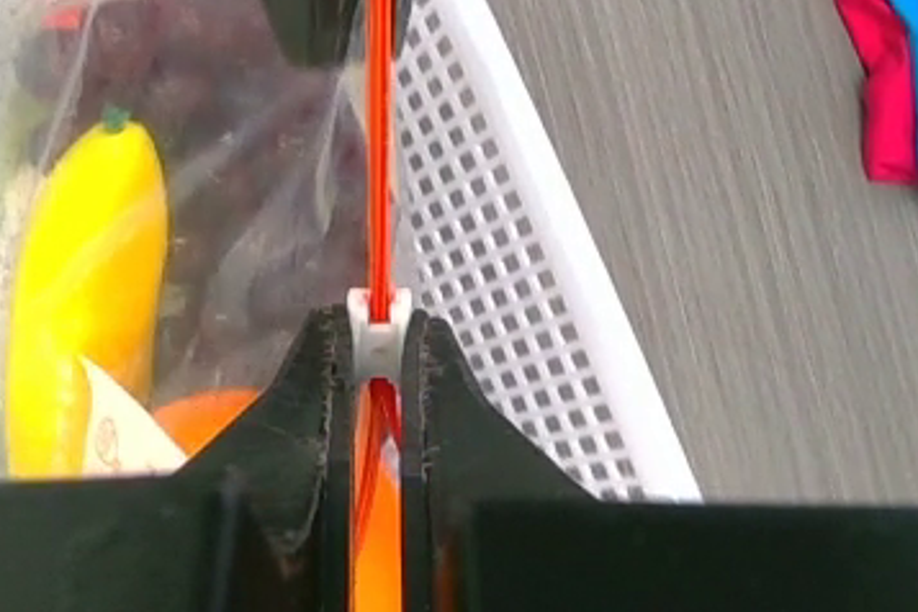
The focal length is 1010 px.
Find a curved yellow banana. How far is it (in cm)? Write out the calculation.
Position in the image: (88, 271)
Edge pixels: (15, 287), (155, 305)
Size in the image = sqrt((155 - 15)**2 + (305 - 287)**2) = 141 px
Real size ~ 3.3 cm
Distance from the camera = focal length * real size / size in the image = 1010 * 3.3 / 141 = 23.6 cm
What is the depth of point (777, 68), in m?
0.546
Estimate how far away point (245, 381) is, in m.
0.252
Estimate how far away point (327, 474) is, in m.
0.090
